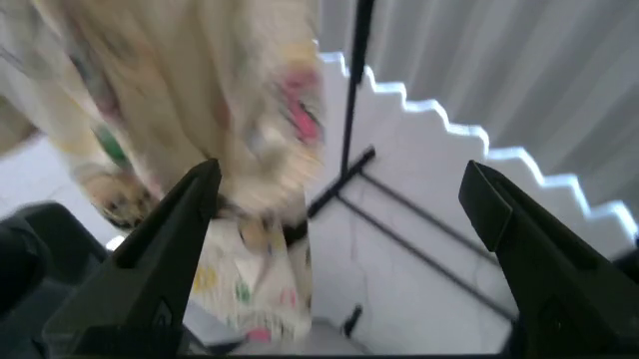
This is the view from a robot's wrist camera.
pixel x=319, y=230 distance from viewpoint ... 110.2 cm
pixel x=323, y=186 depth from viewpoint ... 120.7 cm
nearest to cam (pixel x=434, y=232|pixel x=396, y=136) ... Pixel x=434, y=232
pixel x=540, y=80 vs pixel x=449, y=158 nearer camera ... Pixel x=540, y=80
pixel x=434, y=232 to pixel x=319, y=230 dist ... 39.6 cm
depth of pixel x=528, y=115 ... 118.8 cm
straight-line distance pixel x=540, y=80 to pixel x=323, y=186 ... 83.2 cm
